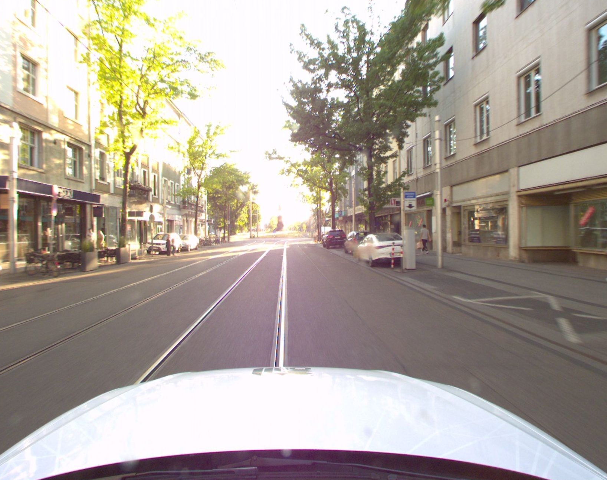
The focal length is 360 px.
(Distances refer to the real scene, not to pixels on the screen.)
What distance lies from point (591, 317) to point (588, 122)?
7840 mm

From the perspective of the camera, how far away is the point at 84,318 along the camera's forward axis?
6.40 metres

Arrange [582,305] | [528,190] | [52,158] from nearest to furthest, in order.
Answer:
[582,305] → [528,190] → [52,158]

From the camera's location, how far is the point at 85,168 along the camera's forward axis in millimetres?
23458

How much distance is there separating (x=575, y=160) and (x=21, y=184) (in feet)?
74.2

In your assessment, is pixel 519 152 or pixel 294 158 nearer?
pixel 519 152

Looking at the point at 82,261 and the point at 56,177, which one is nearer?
the point at 82,261

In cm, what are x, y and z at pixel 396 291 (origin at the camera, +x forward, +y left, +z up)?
(949, -232, -130)

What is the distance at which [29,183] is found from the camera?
54.9 ft

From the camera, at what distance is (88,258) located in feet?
50.1

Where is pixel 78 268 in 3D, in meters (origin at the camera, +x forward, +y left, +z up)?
(16.05, 10.58, -1.31)

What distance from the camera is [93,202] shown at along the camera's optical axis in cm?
2281

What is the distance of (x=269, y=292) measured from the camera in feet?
29.7

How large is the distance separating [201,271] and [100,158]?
717 inches

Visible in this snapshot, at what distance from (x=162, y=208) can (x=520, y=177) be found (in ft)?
111

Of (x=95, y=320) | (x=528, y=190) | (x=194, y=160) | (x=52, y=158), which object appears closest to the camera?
(x=95, y=320)

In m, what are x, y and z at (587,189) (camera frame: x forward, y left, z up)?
(12.45, -9.16, 1.65)

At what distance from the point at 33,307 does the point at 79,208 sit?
1915cm

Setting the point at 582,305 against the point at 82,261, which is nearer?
the point at 582,305

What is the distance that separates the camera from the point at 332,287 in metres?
9.98

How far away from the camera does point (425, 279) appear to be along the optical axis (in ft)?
39.4

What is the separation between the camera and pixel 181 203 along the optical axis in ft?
151

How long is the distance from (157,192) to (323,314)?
3538cm
